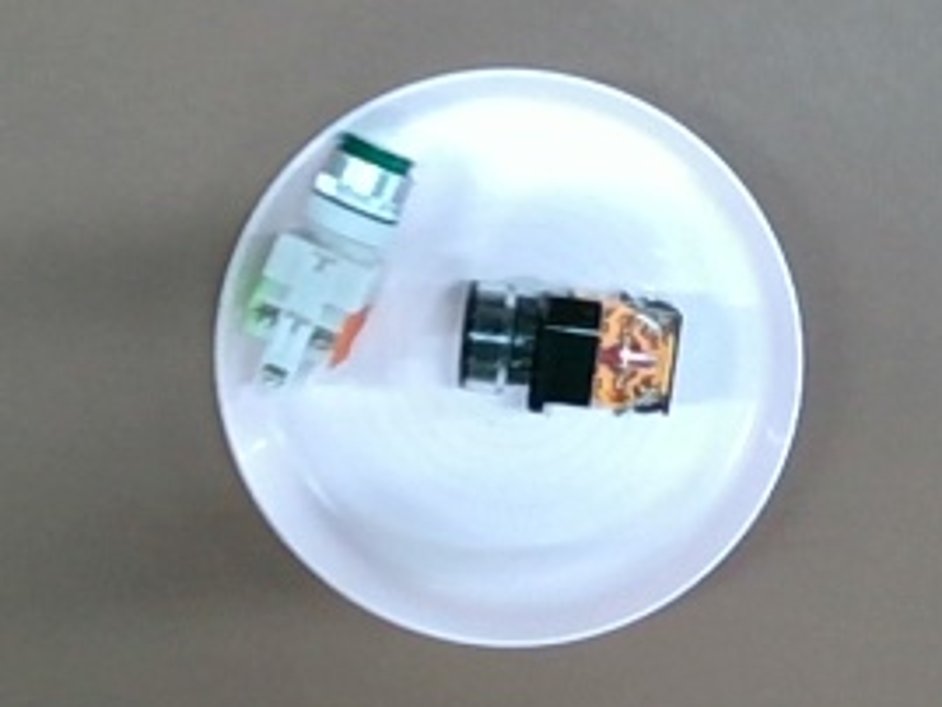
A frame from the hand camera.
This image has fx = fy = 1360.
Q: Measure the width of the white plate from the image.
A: I'd estimate 7.3 inches.
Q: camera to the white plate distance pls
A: Maybe 17.8 inches.
